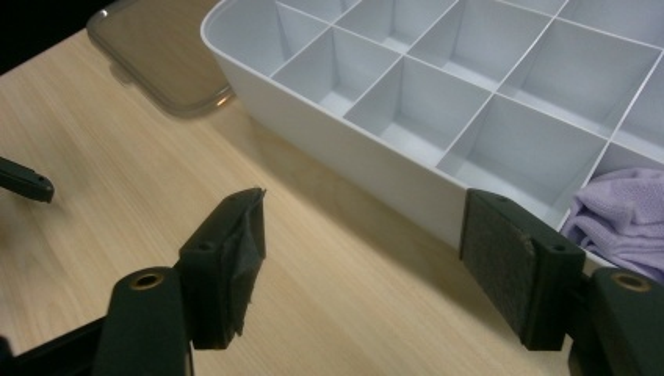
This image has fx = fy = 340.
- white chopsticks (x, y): white chopsticks not visible
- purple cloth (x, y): (622, 220)
